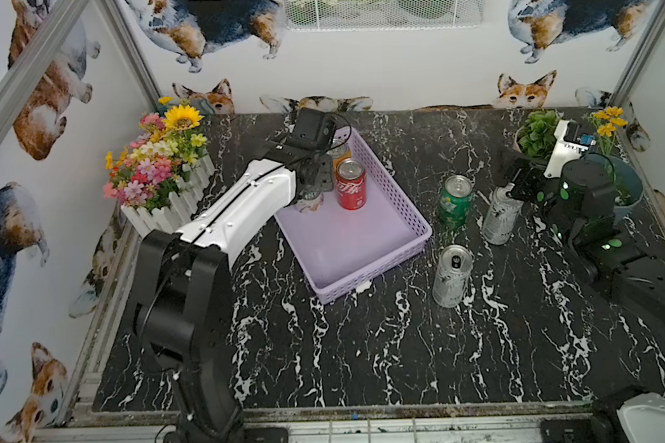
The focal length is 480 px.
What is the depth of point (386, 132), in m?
1.205
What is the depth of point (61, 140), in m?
0.847
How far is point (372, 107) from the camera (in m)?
1.273
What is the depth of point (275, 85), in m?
1.201
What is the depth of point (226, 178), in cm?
111.4
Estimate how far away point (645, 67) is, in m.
1.143
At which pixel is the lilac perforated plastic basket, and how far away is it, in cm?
(345, 250), 106.4 cm
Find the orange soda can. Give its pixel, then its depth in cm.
(340, 149), 101.3 cm
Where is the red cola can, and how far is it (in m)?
(351, 173), 0.975 m
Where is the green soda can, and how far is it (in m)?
(454, 203), 0.955 m
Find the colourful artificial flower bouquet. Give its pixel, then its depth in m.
(145, 174), 0.893 m
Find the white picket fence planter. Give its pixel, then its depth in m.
(187, 200), 1.003 m
